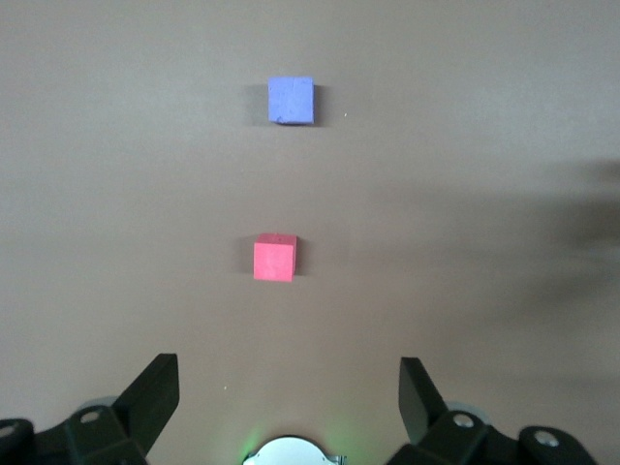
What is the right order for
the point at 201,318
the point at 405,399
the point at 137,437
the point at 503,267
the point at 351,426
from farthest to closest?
the point at 351,426, the point at 201,318, the point at 503,267, the point at 405,399, the point at 137,437

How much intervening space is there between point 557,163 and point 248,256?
516mm

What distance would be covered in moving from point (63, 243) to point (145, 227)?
0.152m

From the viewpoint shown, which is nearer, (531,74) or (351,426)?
(531,74)

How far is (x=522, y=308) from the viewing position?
64.1 cm

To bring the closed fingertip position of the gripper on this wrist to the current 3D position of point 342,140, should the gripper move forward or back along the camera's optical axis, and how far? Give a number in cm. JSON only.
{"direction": "forward", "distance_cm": 42.1}

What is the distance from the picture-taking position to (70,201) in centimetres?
62.4

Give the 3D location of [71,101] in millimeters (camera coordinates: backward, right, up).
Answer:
(-585, -380, 213)

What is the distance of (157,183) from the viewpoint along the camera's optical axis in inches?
24.08

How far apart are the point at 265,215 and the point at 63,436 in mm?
526

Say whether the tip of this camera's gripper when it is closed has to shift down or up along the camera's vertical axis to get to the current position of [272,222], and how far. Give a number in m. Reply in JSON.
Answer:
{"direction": "up", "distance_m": 0.086}

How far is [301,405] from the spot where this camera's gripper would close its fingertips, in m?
0.597

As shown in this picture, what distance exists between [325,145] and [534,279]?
414 millimetres

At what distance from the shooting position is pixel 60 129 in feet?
1.956

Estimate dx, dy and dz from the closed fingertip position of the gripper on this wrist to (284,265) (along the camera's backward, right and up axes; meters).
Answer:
(-0.412, -0.034, 0.017)

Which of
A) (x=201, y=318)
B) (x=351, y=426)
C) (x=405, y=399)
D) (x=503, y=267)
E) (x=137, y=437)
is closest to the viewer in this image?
(x=137, y=437)

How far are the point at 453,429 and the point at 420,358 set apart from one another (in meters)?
0.614

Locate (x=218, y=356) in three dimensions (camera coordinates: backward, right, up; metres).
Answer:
(-0.685, -0.173, -0.218)

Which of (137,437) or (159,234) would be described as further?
(159,234)

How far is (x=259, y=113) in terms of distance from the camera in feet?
1.903

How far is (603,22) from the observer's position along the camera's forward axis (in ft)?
1.749

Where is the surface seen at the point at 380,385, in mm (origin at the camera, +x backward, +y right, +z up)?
(-687, 123, -272)

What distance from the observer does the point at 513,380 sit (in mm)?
674

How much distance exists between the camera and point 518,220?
605mm

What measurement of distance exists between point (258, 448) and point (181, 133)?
0.603 meters

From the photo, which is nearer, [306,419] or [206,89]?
[206,89]

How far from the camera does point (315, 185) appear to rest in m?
0.604
